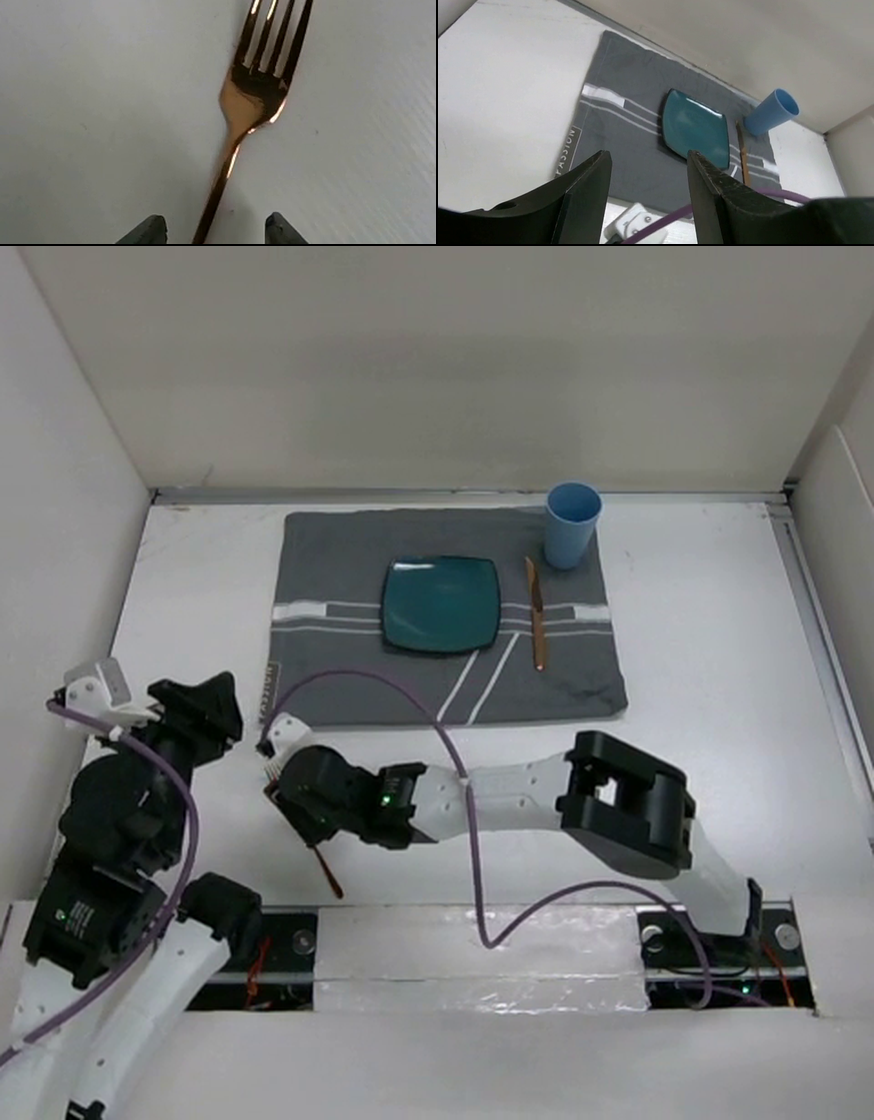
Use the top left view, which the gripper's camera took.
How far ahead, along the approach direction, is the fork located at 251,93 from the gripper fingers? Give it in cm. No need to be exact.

4

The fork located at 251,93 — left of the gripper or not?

No.

